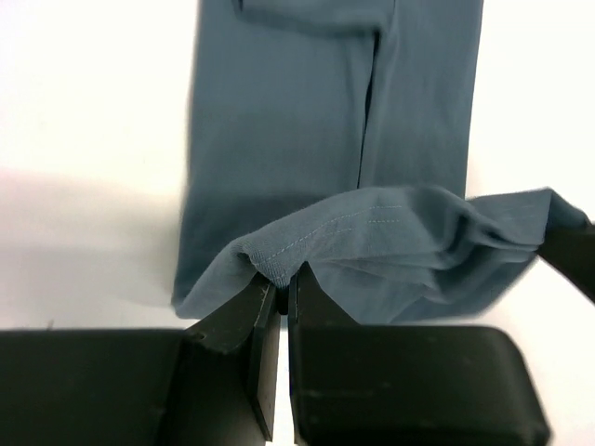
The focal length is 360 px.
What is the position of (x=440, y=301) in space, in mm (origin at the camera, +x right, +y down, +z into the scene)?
(89, 46, 225)

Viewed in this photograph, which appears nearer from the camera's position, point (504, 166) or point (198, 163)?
point (198, 163)

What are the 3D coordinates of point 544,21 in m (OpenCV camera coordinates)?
(0.245, -0.202, 0.357)

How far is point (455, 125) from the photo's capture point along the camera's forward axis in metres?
0.316

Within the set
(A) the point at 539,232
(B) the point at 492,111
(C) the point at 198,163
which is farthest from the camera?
(B) the point at 492,111

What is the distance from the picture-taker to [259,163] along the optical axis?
25.8 cm

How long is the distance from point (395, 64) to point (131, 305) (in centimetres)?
26.2

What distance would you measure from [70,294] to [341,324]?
0.202 m

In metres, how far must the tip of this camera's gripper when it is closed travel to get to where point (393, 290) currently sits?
0.087

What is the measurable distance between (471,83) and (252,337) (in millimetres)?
332

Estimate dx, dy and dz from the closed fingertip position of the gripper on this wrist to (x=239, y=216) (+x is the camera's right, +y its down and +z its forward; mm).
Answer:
(-33, -23, 102)

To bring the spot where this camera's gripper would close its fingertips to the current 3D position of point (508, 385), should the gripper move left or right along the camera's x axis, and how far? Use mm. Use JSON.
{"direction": "right", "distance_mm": 25}

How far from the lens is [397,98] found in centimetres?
29.4

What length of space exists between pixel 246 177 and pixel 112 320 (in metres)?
0.125

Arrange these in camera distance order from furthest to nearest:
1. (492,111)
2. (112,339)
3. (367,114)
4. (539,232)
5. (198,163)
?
1. (492,111)
2. (367,114)
3. (198,163)
4. (539,232)
5. (112,339)

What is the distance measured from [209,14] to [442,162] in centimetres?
21.3

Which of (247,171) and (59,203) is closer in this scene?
(59,203)

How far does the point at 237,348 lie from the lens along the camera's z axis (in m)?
0.063

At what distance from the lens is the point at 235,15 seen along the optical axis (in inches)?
9.82

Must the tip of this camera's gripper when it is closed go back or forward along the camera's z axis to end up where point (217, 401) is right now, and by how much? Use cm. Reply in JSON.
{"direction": "back", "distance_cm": 9.1}

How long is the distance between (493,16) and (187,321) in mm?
372

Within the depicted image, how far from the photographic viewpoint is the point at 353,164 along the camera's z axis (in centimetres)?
28.1

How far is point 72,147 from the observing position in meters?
0.220

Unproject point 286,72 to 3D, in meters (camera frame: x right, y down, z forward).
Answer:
(-0.007, -0.110, 0.262)

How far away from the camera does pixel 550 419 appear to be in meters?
0.370

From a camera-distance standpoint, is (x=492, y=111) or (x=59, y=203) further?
(x=492, y=111)

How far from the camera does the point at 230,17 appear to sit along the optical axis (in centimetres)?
24.9
